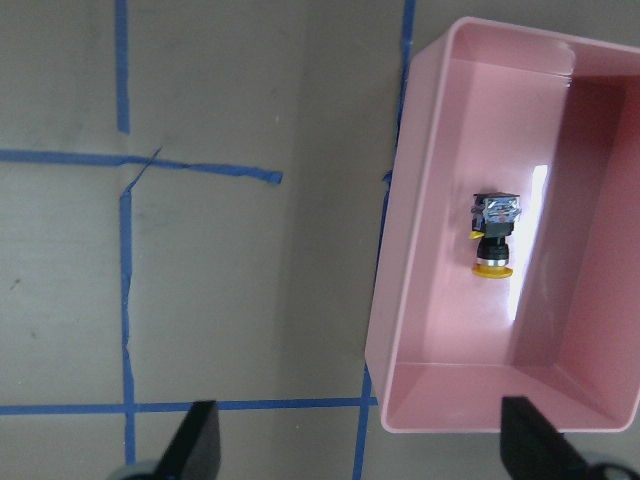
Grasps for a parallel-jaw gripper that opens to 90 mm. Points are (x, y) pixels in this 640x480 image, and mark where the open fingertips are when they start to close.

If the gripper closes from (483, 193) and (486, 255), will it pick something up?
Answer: No

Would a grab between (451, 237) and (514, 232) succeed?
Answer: Yes

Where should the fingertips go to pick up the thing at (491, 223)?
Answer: [[444, 231], [516, 243]]

